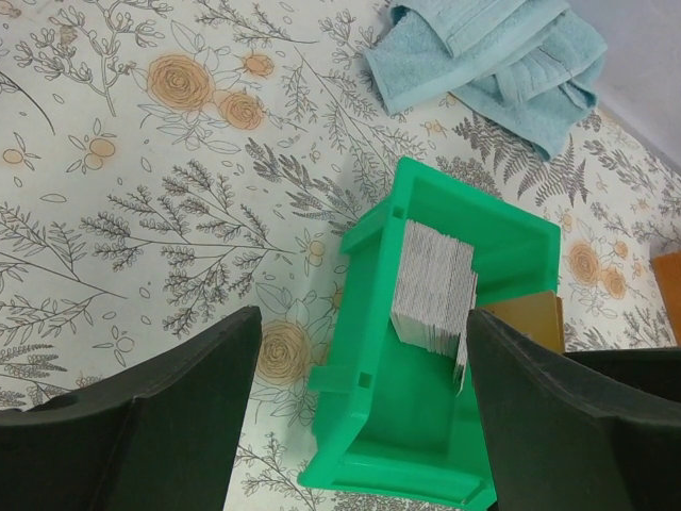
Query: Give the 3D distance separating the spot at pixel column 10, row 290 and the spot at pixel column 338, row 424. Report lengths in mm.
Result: around 178 millimetres
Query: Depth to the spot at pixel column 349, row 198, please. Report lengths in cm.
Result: around 32 centimetres
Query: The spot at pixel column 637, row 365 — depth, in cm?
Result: around 18 centimetres
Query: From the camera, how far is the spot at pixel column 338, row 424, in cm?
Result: around 22 centimetres
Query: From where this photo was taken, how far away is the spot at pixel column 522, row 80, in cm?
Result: around 38 centimetres
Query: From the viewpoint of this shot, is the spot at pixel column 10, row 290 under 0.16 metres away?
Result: no
